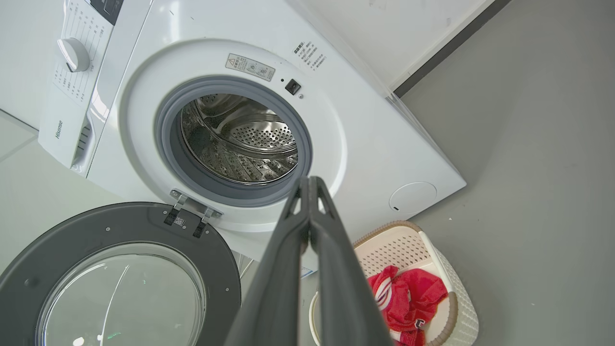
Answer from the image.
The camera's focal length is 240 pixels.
From where the picture was taken, the white knob located at (73,54) is about 15 inches away.
In the depth comparison of point (523,168) and point (516,91), the closer one is point (523,168).
Seen from the camera, point (343,166) lies at a depth of 21 inches.
The camera's distance to point (196,151) is greater than its distance to point (113,107) by 7 inches.
In camera coordinates, point (432,61) has a depth of 36 inches.
Point (144,328) lies at roughly 19 inches from the camera.
